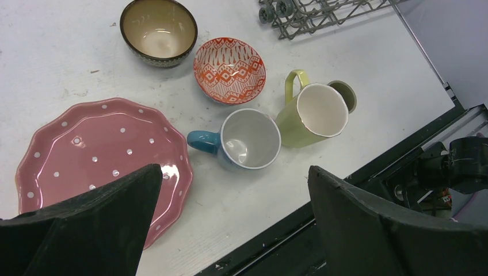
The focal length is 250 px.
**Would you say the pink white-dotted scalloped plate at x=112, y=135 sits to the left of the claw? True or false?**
True

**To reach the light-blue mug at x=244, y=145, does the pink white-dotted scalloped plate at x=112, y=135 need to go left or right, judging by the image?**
Right

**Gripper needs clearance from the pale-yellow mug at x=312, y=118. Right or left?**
Left

